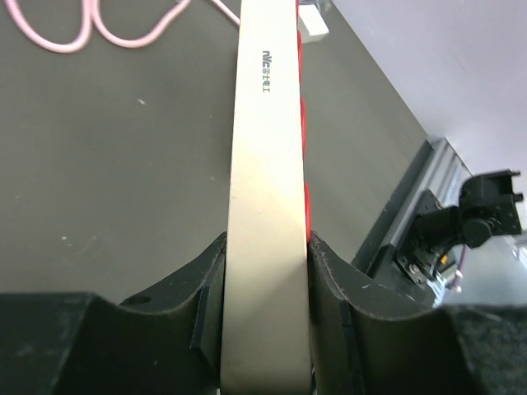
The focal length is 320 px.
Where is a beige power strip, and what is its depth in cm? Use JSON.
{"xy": [266, 353], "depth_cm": 9.7}
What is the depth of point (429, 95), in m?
0.696
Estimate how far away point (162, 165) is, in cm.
31.9
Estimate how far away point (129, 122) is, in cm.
31.5
